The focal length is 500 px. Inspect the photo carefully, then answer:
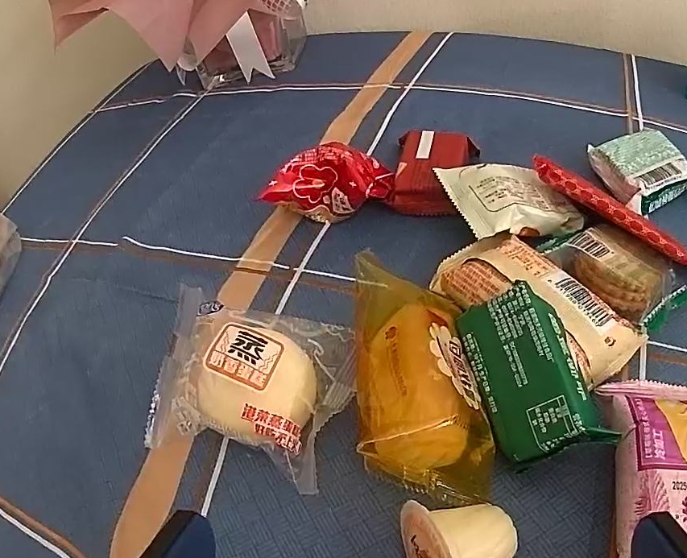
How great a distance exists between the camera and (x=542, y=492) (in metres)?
0.18

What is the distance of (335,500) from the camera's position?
203mm

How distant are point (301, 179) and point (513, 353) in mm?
169

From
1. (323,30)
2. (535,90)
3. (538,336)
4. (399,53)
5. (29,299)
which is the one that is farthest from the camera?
(323,30)

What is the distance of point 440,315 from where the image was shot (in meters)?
0.22

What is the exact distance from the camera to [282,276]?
29.8 centimetres

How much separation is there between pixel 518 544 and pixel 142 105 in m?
0.59

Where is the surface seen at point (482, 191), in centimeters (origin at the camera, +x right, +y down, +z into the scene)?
(7.7, -5.1, 26.9)

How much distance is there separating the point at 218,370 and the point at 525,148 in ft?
0.86

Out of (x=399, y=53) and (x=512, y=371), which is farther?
(x=399, y=53)

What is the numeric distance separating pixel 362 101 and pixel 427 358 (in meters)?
0.30

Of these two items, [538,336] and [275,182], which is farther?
[275,182]

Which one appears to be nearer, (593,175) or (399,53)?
(593,175)

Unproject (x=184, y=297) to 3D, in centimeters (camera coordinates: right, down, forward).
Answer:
(-8.1, 0.7, 24.5)

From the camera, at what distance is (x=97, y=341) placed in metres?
0.30

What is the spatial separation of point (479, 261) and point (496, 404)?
0.08 meters

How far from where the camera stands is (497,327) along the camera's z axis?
0.653 ft

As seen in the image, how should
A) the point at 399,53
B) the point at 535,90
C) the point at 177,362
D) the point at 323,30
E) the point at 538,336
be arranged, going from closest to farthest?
the point at 538,336, the point at 177,362, the point at 535,90, the point at 399,53, the point at 323,30

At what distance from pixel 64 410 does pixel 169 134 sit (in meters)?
0.29

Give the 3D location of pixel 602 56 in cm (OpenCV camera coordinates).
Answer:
(25.3, -24.6, 42.8)

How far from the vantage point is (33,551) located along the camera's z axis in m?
0.21

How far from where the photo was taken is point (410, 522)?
17.0 centimetres

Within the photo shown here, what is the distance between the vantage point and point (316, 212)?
1.041 ft
